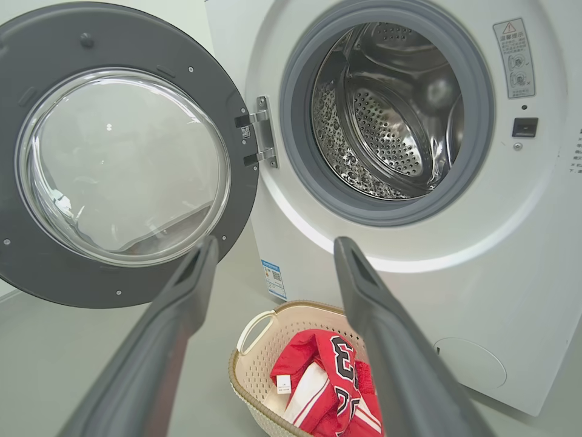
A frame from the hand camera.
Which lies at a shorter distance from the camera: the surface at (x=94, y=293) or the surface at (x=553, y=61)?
I'd say the surface at (x=553, y=61).
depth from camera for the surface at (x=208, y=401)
Estimated at 61.4 centimetres.
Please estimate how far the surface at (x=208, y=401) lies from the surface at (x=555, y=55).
Roughly 78.4 centimetres in a straight line.
